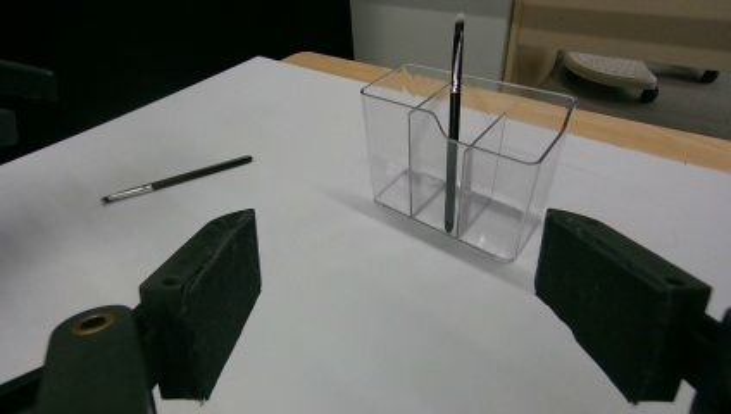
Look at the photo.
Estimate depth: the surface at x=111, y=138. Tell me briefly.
18.1 inches or so.
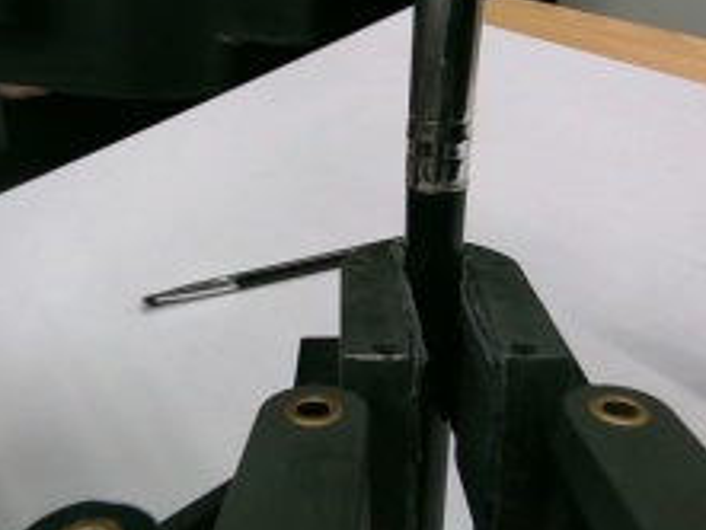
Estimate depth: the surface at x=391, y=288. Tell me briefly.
3.1 inches or so.
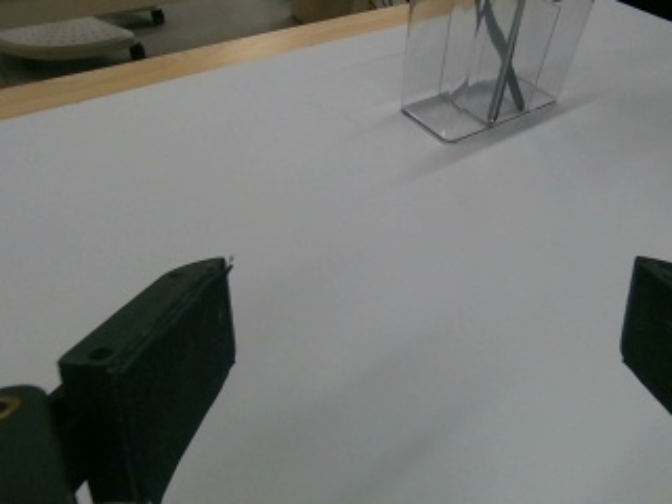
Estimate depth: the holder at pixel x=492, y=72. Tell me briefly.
11.4 inches or so.
